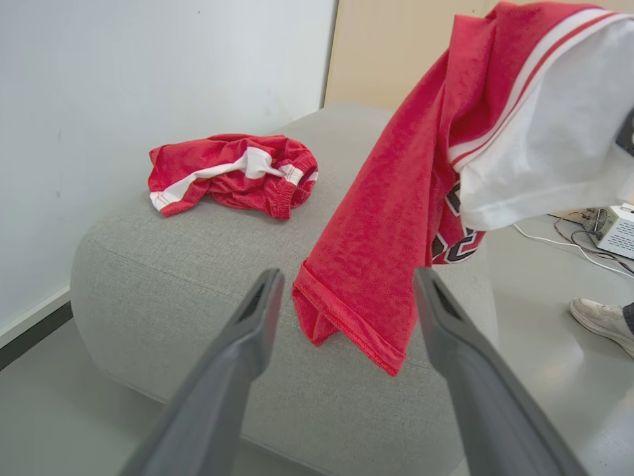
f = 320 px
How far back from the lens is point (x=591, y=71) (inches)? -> 6.3 in
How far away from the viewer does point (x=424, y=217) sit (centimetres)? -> 21.4 cm
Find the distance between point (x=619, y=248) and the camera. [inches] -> 46.8 in
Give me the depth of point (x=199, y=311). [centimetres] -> 35.7 cm
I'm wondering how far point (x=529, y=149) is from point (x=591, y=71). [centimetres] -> 4.7 cm
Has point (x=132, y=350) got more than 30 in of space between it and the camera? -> no
